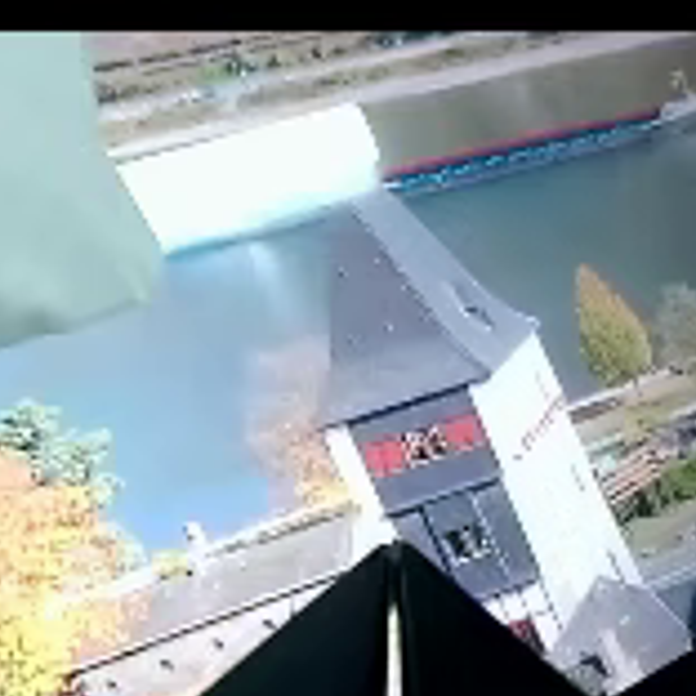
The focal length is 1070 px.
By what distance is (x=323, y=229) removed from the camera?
0.549 metres

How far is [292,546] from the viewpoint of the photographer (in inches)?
19.51

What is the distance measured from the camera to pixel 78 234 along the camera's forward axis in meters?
0.487

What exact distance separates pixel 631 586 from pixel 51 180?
344 mm

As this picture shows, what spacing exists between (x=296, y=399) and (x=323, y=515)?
57mm

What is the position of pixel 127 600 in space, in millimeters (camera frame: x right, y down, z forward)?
(-97, 111, 466)

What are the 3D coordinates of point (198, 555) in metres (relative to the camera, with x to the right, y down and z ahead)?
(-0.068, 0.094, 0.481)

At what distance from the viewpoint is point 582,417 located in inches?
22.11

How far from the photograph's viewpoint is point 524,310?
0.570 m

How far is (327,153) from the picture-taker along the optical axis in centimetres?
56.6

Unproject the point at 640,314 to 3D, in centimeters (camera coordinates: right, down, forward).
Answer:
(16.1, -1.8, 59.2)

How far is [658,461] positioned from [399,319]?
16.0cm

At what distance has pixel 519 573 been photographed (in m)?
0.525

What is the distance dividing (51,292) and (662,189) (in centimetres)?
34.9

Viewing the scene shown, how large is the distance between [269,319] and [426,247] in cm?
9.6

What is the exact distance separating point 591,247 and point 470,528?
0.582 feet

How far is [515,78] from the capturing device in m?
0.617

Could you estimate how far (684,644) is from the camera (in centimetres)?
54.5
